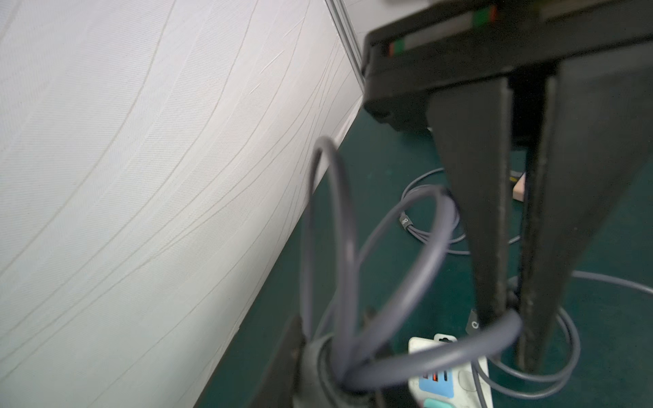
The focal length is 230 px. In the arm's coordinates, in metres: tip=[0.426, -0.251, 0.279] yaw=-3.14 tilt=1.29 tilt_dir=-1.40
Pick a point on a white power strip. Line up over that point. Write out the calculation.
White power strip: pixel (445, 388)
Going straight down, the gripper lands at: (323, 326)
Error right in the picture ~ 0.008 m
Error up in the picture ~ 0.002 m
Picture right, in the arm's axes = (cos(yaw), sin(yaw)) = (cos(-3.14), sin(-3.14)) = (-1.000, -0.002)
Picture up, in the arm's axes = (-sin(yaw), cos(yaw)) = (0.002, -1.000)
Move = error right * picture right + error up * picture up = 0.008 * (-1.000, -0.002) + 0.002 * (0.002, -1.000) = (-0.008, -0.002) m
New position = tip + move = (0.426, -0.251) + (-0.008, -0.002) = (0.418, -0.253) m
Length of the move = sqrt((-0.008)**2 + (-0.002)**2) = 0.008 m
Lined up already (within 0.02 m)? 0.008 < 0.02, so yes
